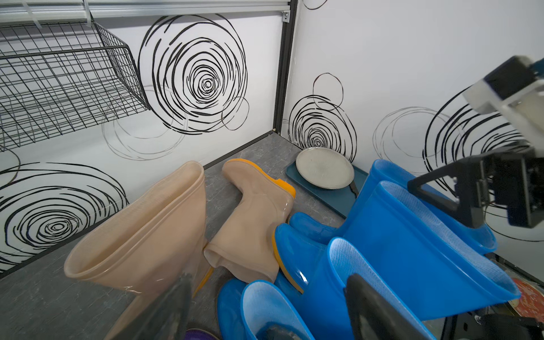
### What's the minimum gripper opening that fits around the round grey plate?
A) 0.374 meters
B) 0.205 meters
C) 1.240 meters
D) 0.681 meters
B

### Which is closer: the tan boot located at column 238, row 249, the round grey plate?
A) the round grey plate
B) the tan boot
B

### If I drew a straight line from the tan boot located at column 238, row 249 to the teal tray located at column 339, row 199, how long would it be?
A) 0.255 meters
B) 0.364 meters
B

